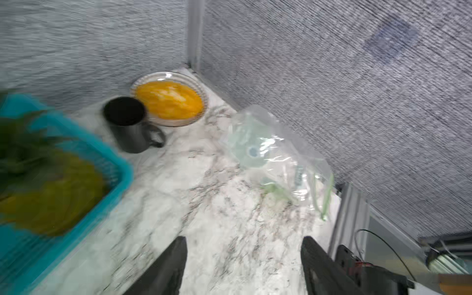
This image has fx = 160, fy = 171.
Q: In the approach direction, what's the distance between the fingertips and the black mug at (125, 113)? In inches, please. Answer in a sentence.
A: Only counting the approach direction, the black mug at (125, 113) is forward of the fingertip plane by 11.4 inches.
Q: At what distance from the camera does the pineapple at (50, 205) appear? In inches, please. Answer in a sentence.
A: The distance between the camera and the pineapple at (50, 205) comes out to 8.5 inches.
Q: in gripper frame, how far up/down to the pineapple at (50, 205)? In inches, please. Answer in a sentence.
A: The TCP, moving up or down in the gripper's own frame to center on the pineapple at (50, 205), needs to go 2.7 inches down.
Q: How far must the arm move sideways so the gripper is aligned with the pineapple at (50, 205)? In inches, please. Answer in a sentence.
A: The lateral offset of the pineapple at (50, 205) from the gripper fingertips is 9.9 inches to the left.
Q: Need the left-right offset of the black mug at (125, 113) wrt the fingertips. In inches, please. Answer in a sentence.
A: The side-to-side move that centers the gripper on the black mug at (125, 113) is 9.9 inches to the left.
